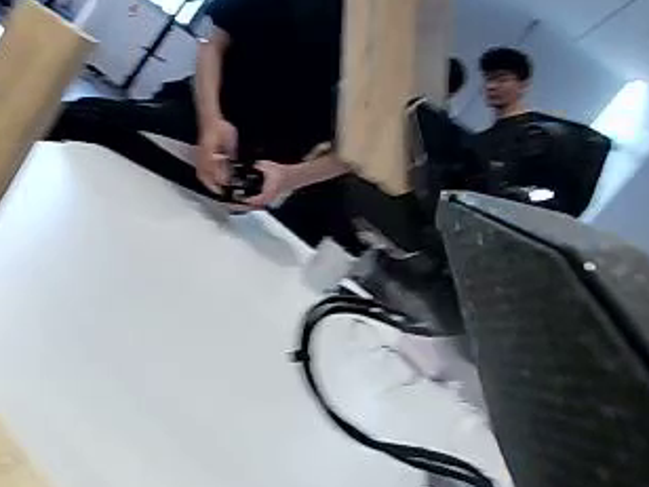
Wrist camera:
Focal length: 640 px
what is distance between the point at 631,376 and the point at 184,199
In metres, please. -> 1.103 metres.
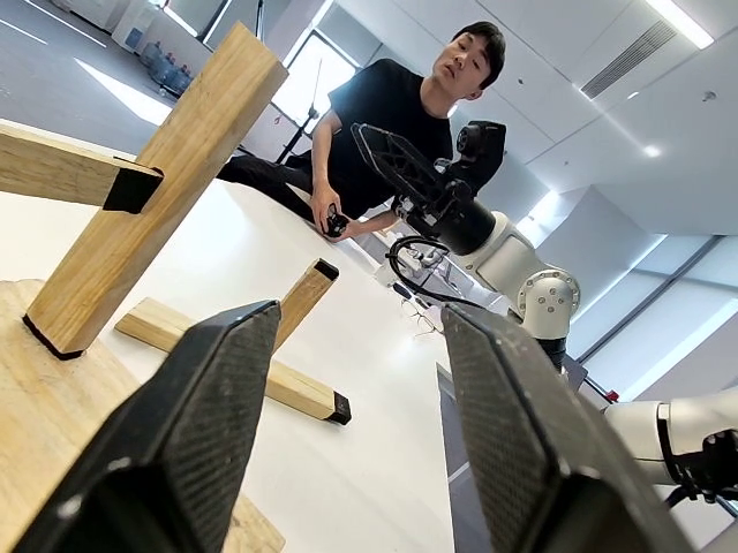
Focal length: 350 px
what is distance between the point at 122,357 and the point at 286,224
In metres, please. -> 0.722 metres.
